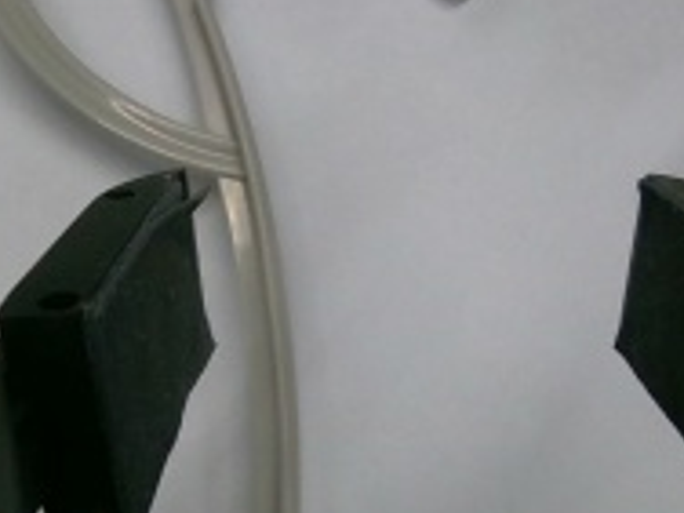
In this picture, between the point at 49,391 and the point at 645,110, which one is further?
the point at 645,110

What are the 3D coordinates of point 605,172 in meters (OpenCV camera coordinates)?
(0.068, -0.022, 0.203)

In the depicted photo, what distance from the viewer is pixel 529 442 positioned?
0.177 m

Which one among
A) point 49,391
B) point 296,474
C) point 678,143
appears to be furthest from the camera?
point 678,143

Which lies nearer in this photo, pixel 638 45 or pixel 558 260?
pixel 558 260

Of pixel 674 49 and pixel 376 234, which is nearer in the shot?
pixel 376 234

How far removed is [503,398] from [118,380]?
114 millimetres

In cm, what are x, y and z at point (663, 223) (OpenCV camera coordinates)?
(4.4, -0.4, 10.6)

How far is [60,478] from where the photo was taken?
0.273ft

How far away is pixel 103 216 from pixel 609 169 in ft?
0.473

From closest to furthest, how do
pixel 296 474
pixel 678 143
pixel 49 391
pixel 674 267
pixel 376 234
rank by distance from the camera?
pixel 49 391
pixel 674 267
pixel 296 474
pixel 376 234
pixel 678 143

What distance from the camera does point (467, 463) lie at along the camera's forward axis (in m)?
0.172

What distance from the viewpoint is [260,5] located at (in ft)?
0.643

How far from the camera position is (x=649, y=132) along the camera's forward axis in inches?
8.25

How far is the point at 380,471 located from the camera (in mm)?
168

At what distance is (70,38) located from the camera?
0.185 metres

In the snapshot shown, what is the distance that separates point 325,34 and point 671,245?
117 mm

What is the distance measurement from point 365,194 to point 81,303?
11.4 centimetres

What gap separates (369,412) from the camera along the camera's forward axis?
0.562ft

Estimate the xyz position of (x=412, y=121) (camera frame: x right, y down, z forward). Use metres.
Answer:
(0.018, -0.033, 0.195)

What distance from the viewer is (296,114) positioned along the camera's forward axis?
7.46 inches

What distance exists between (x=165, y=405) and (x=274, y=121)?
0.338 feet

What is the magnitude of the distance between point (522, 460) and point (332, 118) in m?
0.091
